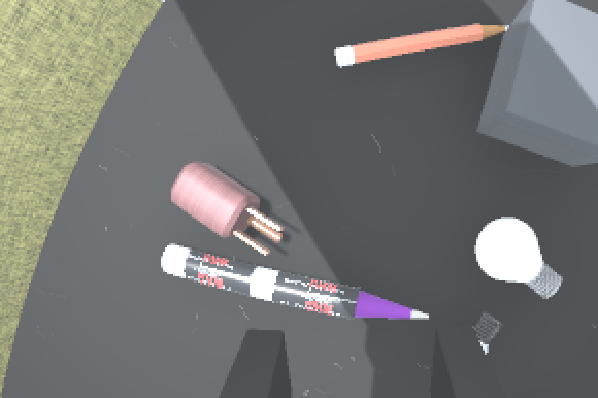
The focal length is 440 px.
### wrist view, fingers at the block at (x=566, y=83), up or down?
up

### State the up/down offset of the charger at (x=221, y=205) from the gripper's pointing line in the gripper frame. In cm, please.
up 1.4

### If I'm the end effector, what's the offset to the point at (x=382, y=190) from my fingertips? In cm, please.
right 1.2, up 1.1, forward 11.6

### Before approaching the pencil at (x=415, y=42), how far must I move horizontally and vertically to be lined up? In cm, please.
right 2.9, up 8.4

